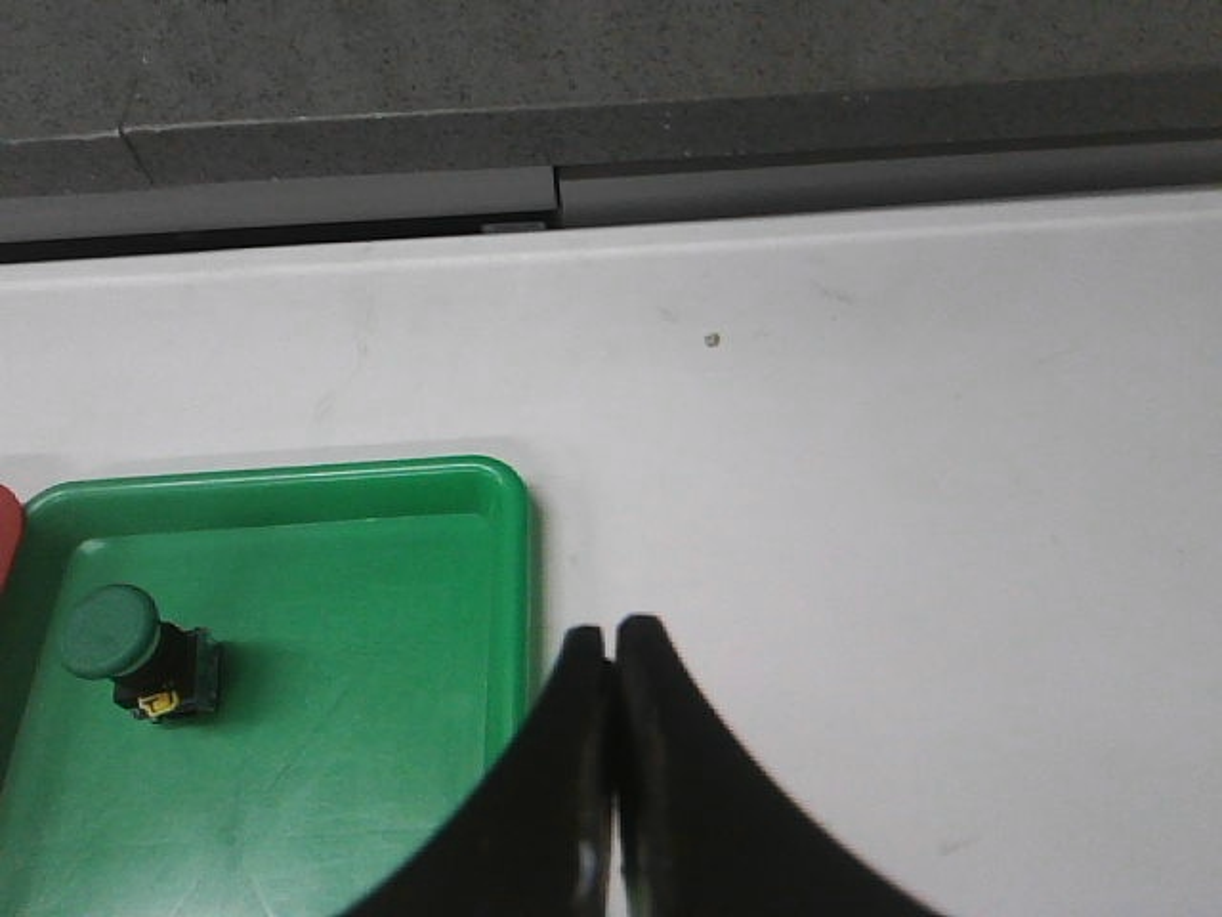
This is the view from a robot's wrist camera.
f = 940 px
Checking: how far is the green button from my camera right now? about 0.362 m
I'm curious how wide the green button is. about 0.036 m
